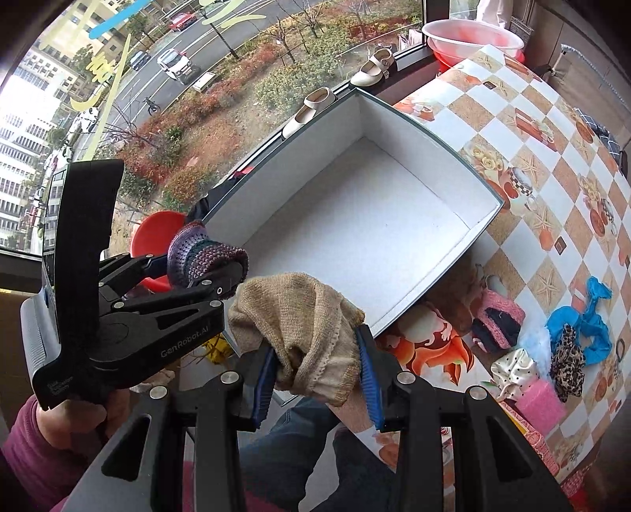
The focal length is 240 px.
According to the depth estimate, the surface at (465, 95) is 27.5 cm from the camera.
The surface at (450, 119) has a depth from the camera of 28.1 cm.
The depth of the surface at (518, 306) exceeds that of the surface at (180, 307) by 8.5 cm.
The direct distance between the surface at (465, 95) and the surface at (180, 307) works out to 48.0 cm.
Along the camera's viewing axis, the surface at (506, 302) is 20.8 cm out.
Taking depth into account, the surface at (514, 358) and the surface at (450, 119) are 34.1 cm apart.
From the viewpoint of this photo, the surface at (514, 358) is 18.9 cm away.
